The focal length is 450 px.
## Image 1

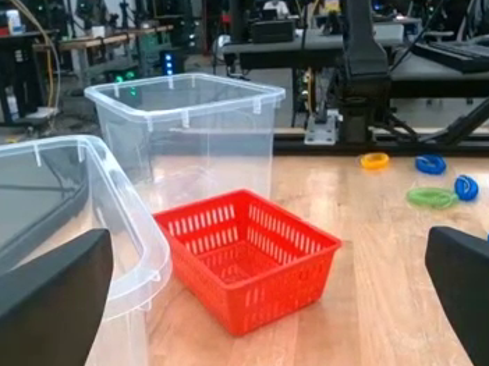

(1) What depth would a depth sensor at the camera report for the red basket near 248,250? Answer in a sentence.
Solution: From the viewpoint of this photo, the red basket near 248,250 is 45.5 cm away.
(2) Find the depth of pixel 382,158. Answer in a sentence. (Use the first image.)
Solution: Relative to the camera, pixel 382,158 sits at a depth of 68.9 cm.
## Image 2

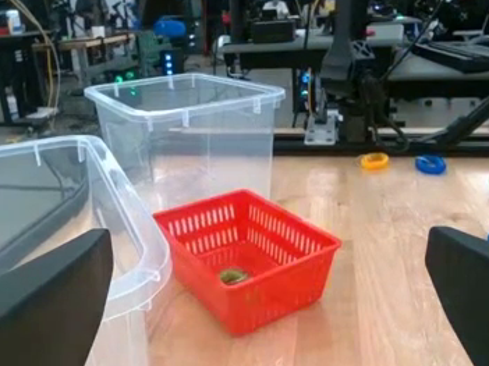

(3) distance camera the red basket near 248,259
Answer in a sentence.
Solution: Judging by eye, the red basket near 248,259 is 44.4 cm from the camera.
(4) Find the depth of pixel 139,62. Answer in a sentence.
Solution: Pixel 139,62 has a depth from the camera of 376.7 cm.
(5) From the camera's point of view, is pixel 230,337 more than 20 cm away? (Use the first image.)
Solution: Yes.
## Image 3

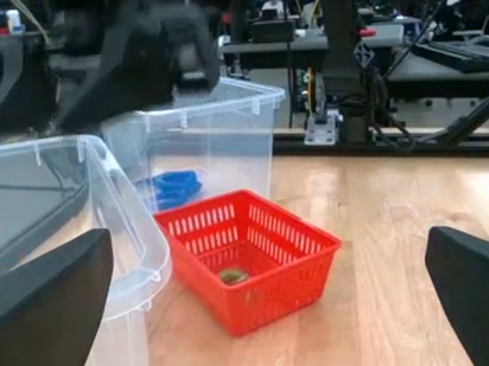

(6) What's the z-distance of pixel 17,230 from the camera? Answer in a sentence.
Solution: Measured from the camera, pixel 17,230 is 37.2 cm away.
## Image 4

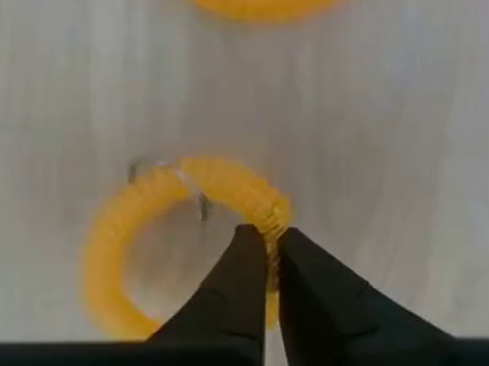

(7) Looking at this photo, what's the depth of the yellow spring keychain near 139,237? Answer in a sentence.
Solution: The z-distance from the camera to the yellow spring keychain near 139,237 is 11.2 cm.
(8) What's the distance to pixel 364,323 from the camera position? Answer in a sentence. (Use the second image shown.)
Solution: The camera sees pixel 364,323 at a depth of 35.7 cm.
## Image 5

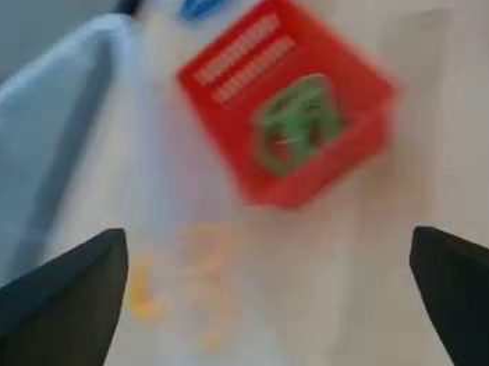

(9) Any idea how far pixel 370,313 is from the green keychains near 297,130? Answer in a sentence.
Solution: Pixel 370,313 and the green keychains near 297,130 sit about 13.6 cm from each other.
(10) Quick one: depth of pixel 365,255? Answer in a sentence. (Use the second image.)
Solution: From where the picture was taken, pixel 365,255 is about 45.2 cm away.
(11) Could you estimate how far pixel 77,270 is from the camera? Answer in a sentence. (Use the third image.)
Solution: Pixel 77,270 sits 8.7 cm from the camera.
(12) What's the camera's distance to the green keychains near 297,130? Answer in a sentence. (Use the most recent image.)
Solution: Measured from the camera, the green keychains near 297,130 are 33.6 cm away.
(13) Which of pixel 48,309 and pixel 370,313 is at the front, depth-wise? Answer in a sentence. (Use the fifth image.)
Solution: Comparing pixel 48,309 with pixel 370,313, the nearer to the camera is pixel 48,309.
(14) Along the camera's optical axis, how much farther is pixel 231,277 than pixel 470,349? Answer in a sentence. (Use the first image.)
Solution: The front-to-back separation from pixel 470,349 back to pixel 231,277 is 32.5 cm.
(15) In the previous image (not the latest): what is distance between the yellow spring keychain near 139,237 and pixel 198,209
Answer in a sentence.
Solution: The distance separating the yellow spring keychain near 139,237 and pixel 198,209 is roughly 1.6 cm.
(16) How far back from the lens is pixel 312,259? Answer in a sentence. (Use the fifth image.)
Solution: Pixel 312,259 appears at a camera distance of 30.9 cm.
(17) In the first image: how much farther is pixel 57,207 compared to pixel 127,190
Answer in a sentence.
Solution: The depth of pixel 57,207 minus the depth of pixel 127,190 comes out to 12.1 cm.
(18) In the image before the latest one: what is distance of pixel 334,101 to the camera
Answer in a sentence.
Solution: Judging by eye, pixel 334,101 is 10.8 cm from the camera.
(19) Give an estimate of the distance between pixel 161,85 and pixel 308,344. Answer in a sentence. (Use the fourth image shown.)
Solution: As the crow flies, pixel 161,85 to pixel 308,344 is 6.3 cm.
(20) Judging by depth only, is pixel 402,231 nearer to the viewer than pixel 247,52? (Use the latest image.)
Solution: Yes.
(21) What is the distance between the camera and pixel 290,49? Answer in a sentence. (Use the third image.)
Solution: The camera is separated from pixel 290,49 by 101.9 cm.
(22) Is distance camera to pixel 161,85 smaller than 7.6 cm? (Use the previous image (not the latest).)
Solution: No.
